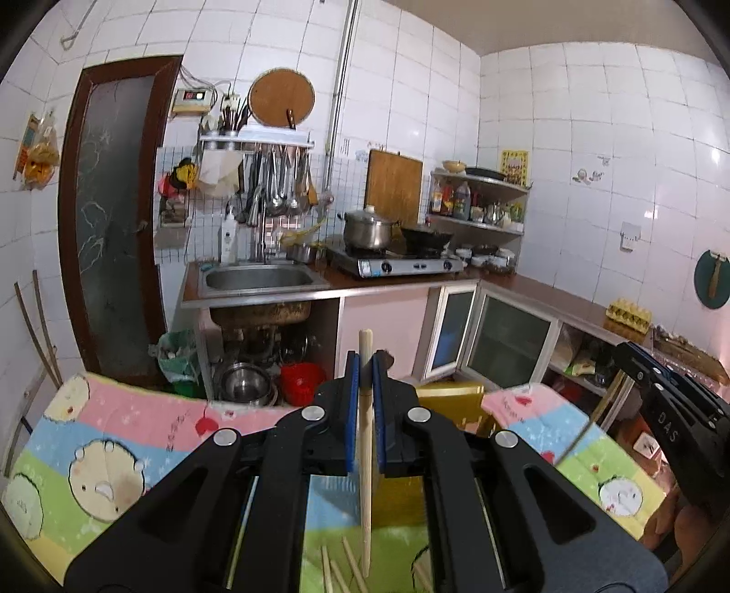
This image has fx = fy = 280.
Query: Looking at this photo, what's the depth of the point at <151, 312>? Report lengths in m.
Result: 1.20
Query: How far is the point at <457, 183> from where the picture was taken? Report lengths in m.
Result: 1.87
Query: I'd like the distance from the camera to the point at <438, 210>. Report lengths in m.
Result: 1.92
Query: depth of the point at <430, 307>
Report lengths in m.
Result: 1.48
Query: how far away is the point at <293, 193> from the camera in this shot
Report lengths in m.
Result: 1.38
Query: How far back from the lens is the point at <544, 122>? Report lengths in m.
Result: 1.49
Query: I'd like the distance from the camera to the point at <163, 252>. Report lengths in m.
Result: 1.16
